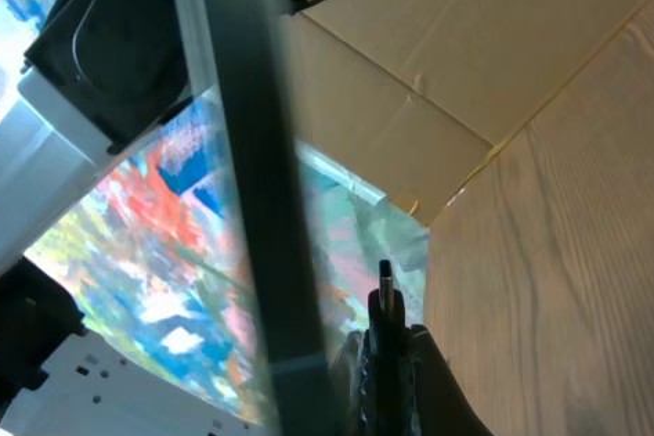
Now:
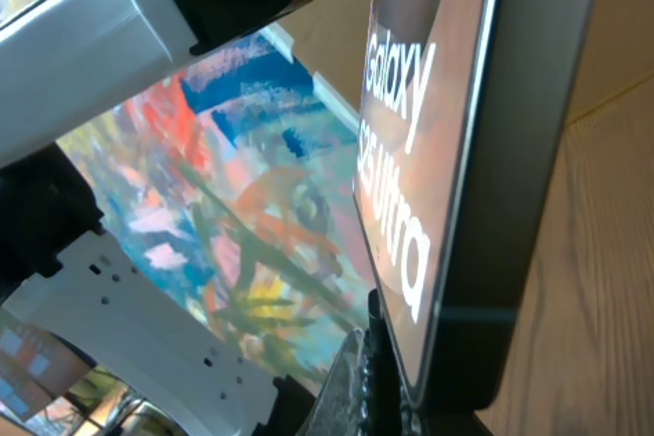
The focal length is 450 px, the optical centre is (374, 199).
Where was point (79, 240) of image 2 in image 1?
[62, 345]
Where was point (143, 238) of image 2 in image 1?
[156, 327]
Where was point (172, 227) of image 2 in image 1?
[181, 310]
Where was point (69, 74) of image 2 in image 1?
[11, 192]
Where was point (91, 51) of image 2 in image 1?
[25, 168]
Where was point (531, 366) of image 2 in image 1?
[537, 363]
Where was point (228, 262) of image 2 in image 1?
[243, 331]
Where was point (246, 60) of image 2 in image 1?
[213, 134]
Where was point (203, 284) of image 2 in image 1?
[225, 359]
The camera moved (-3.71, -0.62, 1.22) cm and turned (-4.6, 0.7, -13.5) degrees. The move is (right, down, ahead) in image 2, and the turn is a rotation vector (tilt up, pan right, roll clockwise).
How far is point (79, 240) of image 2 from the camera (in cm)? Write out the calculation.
In image 1: (62, 345)
Lens distortion: small
With the camera's turn undone = (62, 345) rotated by (4.6, -0.7, 13.5) degrees = (38, 231)
Disparity in x = 38 − 79 = -41 px
Pixels from centre = 38 − 374 = -336 px
Depth = (focal length × move right − pixels from centre × move ahead) ÷ disparity = (450 × (-3.71) − (-336) × 1.22) ÷ (-41) = (-1669.5 − (-409.92)) ÷ (-41) = -1259.58 ÷ (-41) = 30.7 cm
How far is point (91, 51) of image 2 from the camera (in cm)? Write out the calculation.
In image 1: (25, 168)
Lens distortion: small
With the camera's turn undone = (25, 168) rotated by (4.6, -0.7, 13.5) degrees = (32, 48)
Disparity in x = 32 − 91 = -59 px
Pixels from centre = 32 − 374 = -342 px
Depth = (focal length × move right − pixels from centre × move ahead) ÷ disparity = (450 × (-3.71) − (-342) × 1.22) ÷ (-59) = (-1669.5 − (-417.24)) ÷ (-59) = -1252.26 ÷ (-59) = 21.2 cm
